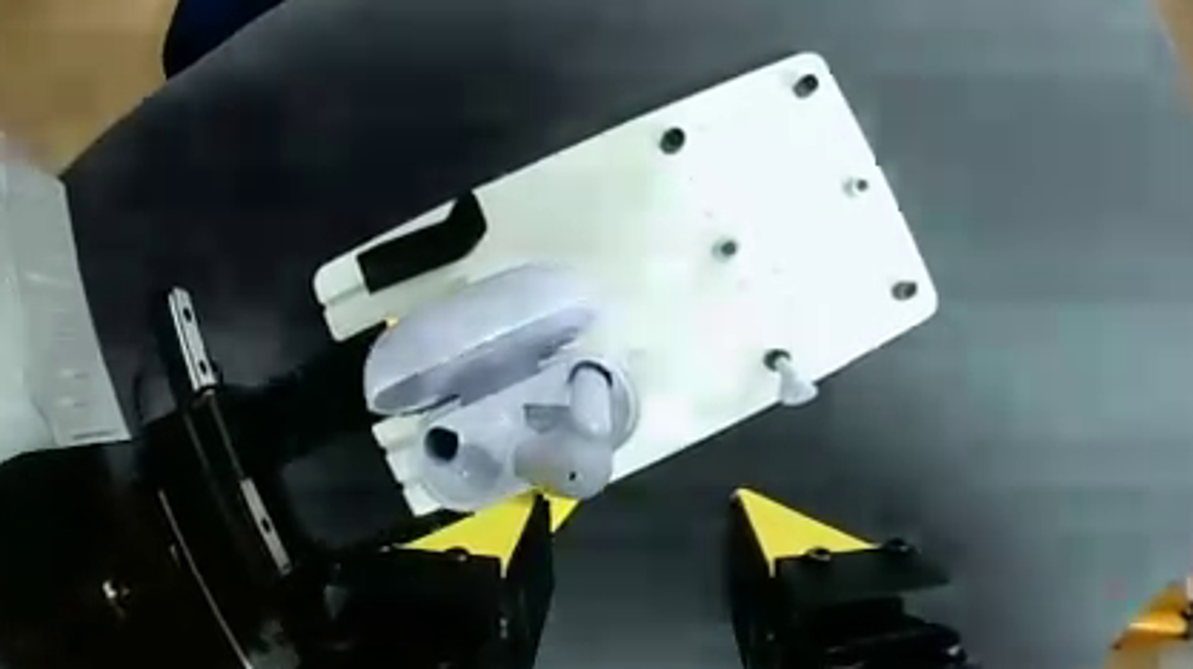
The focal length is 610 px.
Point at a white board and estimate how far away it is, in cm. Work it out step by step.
Position in the image: (771, 175)
Edges: (561, 153), (694, 441)
Span in the image = √((694 - 561)² + (441 - 153)²) = 317 px
Physical span ≈ 15.8 cm
Distance = focal length · physical span / span in the image = 610 · 15.8 / 317 = 30.4 cm
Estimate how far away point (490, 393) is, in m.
0.116
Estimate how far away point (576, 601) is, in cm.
28.7
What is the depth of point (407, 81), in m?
0.298
